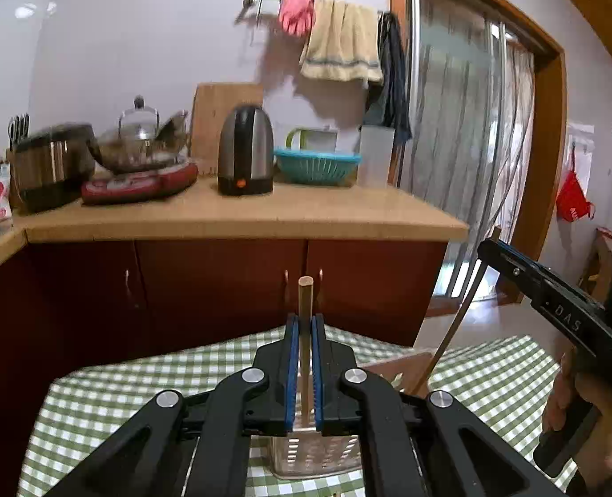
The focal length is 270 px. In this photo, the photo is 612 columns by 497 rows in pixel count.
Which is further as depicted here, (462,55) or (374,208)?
(462,55)

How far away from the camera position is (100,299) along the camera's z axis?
0.521 m

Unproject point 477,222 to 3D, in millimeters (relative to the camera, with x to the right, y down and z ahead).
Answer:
(1067, -171, 1471)

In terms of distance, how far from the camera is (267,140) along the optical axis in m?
0.649

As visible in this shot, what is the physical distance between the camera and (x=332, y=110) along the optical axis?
97.7 cm

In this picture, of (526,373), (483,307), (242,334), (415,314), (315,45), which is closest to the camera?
(526,373)

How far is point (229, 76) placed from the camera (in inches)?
33.67

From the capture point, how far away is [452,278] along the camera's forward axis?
1623 millimetres

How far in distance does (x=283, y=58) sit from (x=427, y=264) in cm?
88.4

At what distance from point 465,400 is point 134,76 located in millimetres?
1382

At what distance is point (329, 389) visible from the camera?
0.075 m

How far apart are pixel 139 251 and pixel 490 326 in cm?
191.3

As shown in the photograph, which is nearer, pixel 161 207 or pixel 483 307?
pixel 161 207

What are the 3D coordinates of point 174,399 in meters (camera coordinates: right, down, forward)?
(-0.038, 0.043, 0.063)

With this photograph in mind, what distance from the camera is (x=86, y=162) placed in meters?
0.611

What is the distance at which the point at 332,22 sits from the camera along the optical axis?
2.438 ft

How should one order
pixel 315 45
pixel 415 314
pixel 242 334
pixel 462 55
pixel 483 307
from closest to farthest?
pixel 242 334, pixel 415 314, pixel 315 45, pixel 462 55, pixel 483 307

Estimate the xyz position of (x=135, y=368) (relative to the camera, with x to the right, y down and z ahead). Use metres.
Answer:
(-0.295, 0.206, 0.374)

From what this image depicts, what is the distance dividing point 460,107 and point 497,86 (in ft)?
1.016

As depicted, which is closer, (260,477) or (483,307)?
(260,477)

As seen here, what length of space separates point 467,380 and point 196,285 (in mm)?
572

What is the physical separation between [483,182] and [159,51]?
1.790 metres

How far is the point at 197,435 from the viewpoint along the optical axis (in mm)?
61
